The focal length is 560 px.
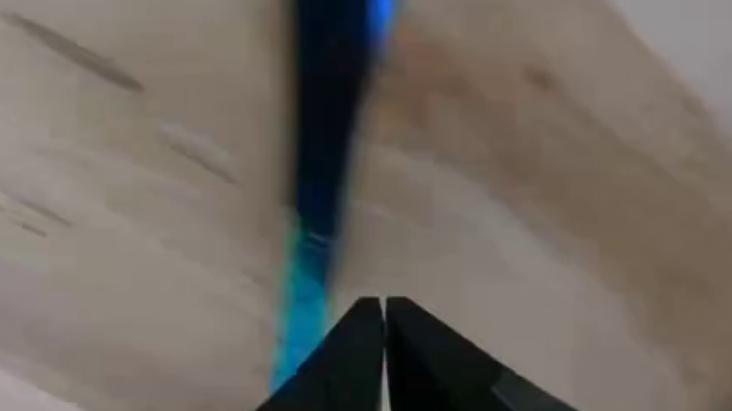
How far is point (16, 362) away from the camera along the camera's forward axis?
114 mm

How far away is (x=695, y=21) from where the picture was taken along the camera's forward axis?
0.332ft

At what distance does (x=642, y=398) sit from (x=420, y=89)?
0.300 ft

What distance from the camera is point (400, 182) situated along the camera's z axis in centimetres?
10.7

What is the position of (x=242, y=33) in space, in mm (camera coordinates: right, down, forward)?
(-21, -29, 94)

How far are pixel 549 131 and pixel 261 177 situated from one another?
5.4 centimetres

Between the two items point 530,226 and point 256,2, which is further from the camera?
point 530,226

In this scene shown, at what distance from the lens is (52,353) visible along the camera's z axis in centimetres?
11.4

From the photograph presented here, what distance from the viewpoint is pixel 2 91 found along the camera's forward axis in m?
0.09

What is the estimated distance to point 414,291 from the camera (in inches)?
4.61

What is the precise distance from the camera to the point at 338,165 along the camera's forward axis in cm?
10.5

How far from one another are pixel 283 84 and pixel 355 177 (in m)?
0.02

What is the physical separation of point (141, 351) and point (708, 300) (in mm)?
123

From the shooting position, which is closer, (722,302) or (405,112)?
(405,112)

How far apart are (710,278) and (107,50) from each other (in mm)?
128

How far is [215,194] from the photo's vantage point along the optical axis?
0.344 feet

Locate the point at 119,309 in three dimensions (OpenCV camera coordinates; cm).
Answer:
(-5.2, 2.2, 11.2)

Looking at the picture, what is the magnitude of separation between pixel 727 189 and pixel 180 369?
119 millimetres

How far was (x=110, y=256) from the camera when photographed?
0.11 metres

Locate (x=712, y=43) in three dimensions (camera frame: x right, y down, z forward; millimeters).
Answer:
(61, -29, 103)
